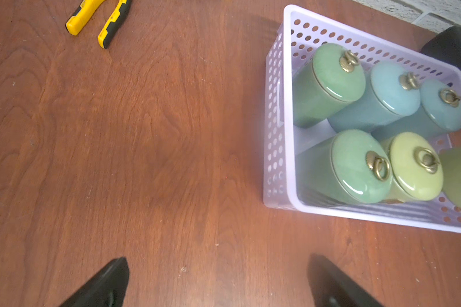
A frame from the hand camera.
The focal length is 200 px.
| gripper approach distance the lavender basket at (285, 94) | 16.0 centimetres |
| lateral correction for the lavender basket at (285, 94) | right |
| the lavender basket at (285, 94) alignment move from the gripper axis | 7.3 centimetres to the right, 4.4 centimetres up |
